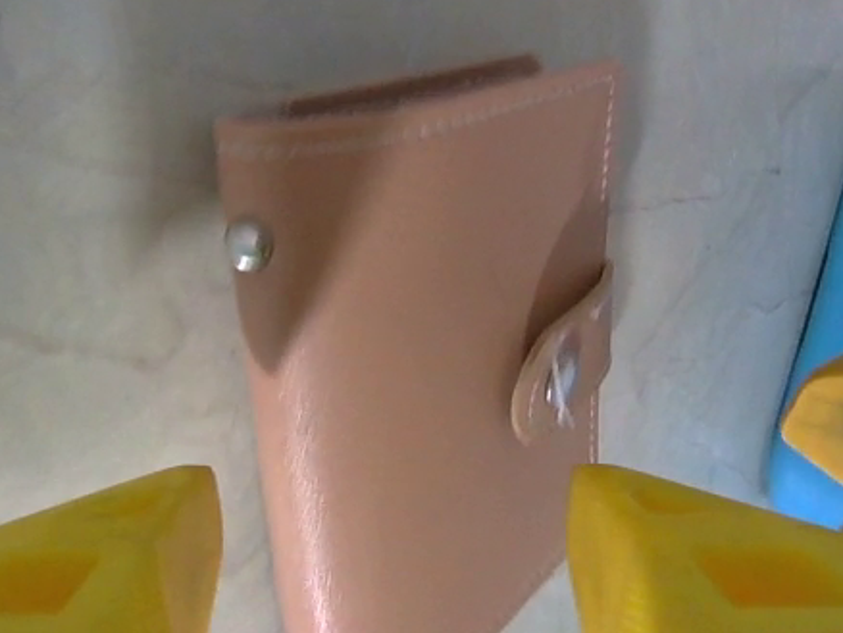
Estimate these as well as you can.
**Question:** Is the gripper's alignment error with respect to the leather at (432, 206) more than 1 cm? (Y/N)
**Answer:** Y

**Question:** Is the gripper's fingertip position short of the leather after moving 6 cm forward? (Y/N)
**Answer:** N

